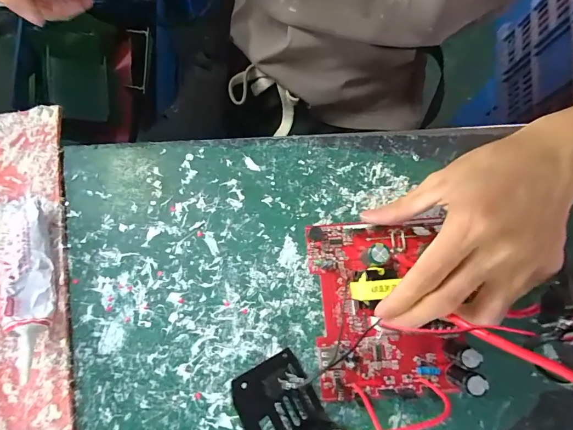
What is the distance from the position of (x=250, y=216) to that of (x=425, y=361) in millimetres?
169

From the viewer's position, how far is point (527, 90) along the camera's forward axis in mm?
727

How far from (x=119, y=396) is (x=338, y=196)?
0.742 ft

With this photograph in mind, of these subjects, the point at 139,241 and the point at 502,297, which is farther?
the point at 139,241

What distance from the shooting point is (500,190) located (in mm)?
209

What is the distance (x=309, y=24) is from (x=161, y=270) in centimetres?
29.0

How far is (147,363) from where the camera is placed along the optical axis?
24.7cm

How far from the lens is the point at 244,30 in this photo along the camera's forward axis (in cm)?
43.1

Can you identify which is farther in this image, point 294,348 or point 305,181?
point 305,181

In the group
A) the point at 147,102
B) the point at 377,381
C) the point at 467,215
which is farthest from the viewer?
the point at 147,102

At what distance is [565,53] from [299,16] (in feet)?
1.769

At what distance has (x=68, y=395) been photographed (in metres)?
0.235

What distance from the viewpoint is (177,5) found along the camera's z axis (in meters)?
1.002

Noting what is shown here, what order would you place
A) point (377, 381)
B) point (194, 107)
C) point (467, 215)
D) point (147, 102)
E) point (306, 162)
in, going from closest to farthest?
point (467, 215)
point (377, 381)
point (306, 162)
point (147, 102)
point (194, 107)

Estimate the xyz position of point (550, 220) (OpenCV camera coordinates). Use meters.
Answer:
(0.156, 0.003, 0.216)

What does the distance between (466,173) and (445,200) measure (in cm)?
2.1

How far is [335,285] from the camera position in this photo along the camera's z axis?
0.267 metres

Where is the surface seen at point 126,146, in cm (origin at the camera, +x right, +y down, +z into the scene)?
(-13.8, -6.0, 28.5)

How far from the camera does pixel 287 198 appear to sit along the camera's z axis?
282mm

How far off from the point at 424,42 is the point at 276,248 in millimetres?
244

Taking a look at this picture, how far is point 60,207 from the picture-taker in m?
0.264

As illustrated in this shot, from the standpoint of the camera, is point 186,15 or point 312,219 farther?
point 186,15

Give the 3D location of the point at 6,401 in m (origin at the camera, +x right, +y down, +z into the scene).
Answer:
(-0.201, 0.134, 0.229)
